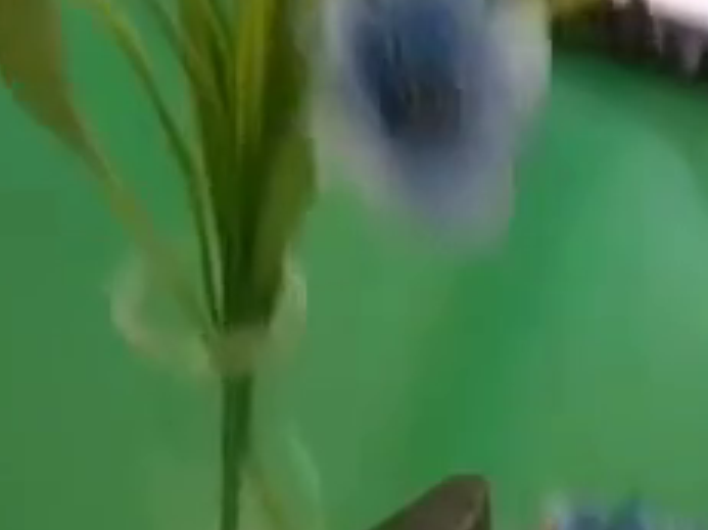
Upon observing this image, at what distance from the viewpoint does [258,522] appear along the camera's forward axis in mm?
391

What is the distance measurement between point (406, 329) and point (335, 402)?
0.190ft

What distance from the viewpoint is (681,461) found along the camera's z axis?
1.369 feet

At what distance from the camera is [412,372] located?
45.5 centimetres

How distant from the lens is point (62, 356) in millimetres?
455

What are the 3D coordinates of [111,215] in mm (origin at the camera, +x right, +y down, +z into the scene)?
(-116, -23, 532)

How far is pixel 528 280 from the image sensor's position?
50.9cm

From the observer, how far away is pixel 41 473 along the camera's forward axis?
1.335ft

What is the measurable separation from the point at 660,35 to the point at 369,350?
1.136 feet

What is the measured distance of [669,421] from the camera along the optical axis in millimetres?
435

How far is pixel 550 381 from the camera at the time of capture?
1.484ft

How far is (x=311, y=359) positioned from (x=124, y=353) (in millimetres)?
79

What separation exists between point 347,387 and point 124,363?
9.5 cm

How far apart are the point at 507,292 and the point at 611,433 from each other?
100mm

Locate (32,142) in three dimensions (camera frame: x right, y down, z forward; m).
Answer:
(-0.165, -0.063, 0.577)

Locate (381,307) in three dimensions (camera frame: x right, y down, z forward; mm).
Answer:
(15, 21, 488)

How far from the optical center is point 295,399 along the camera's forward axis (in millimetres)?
440
